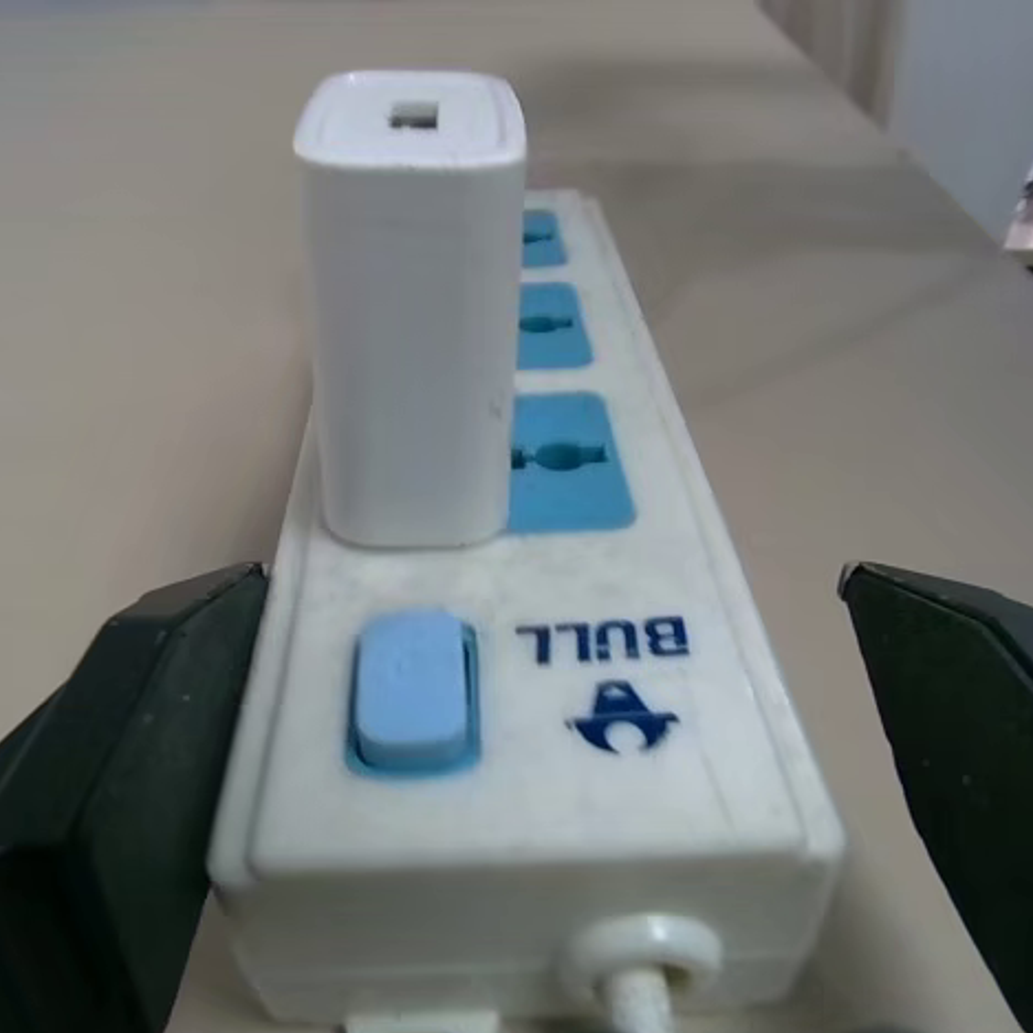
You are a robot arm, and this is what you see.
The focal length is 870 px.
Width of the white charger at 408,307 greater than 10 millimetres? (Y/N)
Y.
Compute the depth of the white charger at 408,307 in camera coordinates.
3.5 inches.
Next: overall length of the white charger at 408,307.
That's around 2.2 inches.
